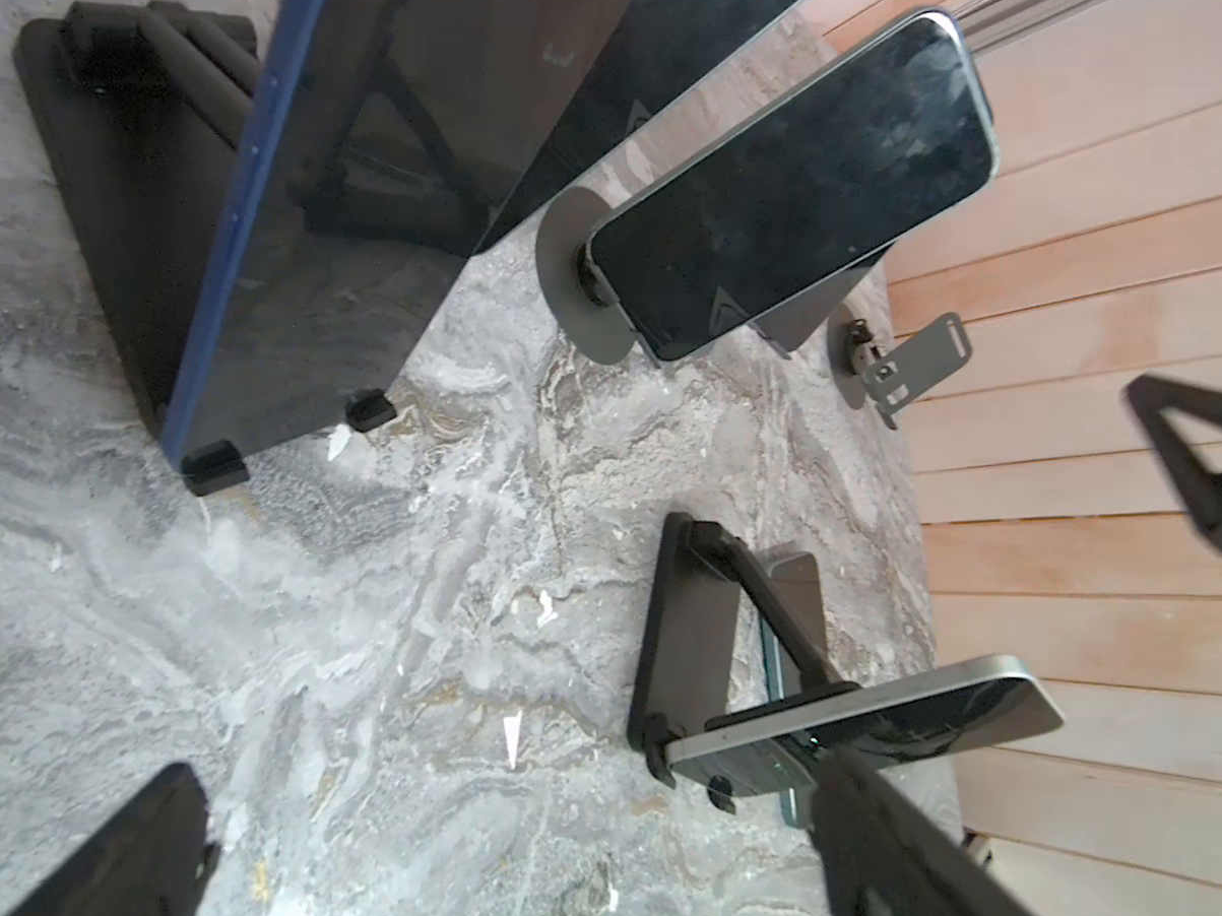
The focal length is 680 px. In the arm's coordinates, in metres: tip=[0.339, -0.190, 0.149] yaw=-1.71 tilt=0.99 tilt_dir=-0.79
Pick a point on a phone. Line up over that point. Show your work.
Phone: pixel (397, 164)
Where the gripper would land: (169, 699)
Error right in the picture ≈ -0.007 m (measured parallel to the ground, though from here the point appears right of the landing spot)
Error up in the picture ≈ 0.099 m
Picture right, in the arm's axes = (cos(yaw), sin(yaw)) = (cos(-1.71), sin(-1.71)) = (-0.139, -0.990)
Picture up, in the arm's axes = (-sin(yaw), cos(yaw)) = (0.990, -0.139)
Move = error right × picture right + error up × picture up = -0.007 × (-0.139, -0.990) + 0.099 × (0.990, -0.139) = (0.099, -0.007) m
Target = tip + move = (0.339, -0.190) + (0.099, -0.007) = (0.438, -0.197) m
Distance to move = √(0.099² + (-0.007)²) = 0.099 m
Already lined up (within 0.02 m)? 0.099 ≥ 0.02, so no
